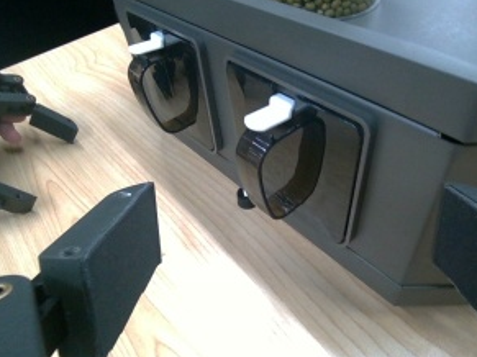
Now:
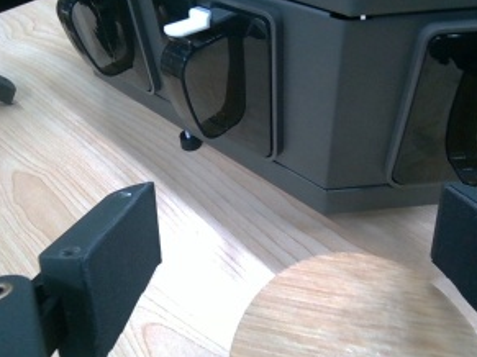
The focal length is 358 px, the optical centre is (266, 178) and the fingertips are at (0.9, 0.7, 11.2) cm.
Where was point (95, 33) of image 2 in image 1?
[159, 85]
